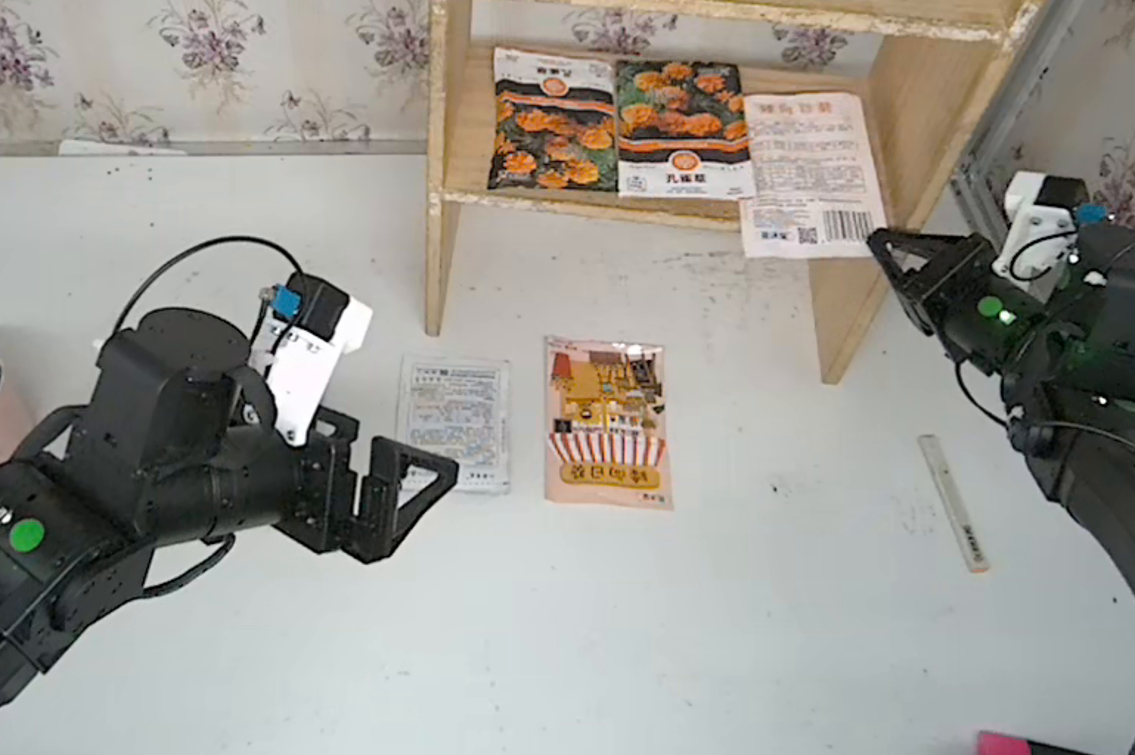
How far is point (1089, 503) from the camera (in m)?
0.60
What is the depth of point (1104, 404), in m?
0.65
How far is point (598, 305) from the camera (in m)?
1.10
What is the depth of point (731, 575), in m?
0.93
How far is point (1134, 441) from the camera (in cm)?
60.6
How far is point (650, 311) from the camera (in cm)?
109.7
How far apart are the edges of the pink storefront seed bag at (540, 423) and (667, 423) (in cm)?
11.8
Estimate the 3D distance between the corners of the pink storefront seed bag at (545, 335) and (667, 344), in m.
0.12
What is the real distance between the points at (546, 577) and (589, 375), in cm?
20.2
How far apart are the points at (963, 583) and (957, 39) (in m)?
0.48
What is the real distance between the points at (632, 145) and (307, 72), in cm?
41.4
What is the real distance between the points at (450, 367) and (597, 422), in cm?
14.7
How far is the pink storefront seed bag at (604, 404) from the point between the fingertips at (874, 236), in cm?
29.0
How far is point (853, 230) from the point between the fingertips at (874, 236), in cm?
1.7
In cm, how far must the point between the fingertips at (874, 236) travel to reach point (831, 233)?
3.2
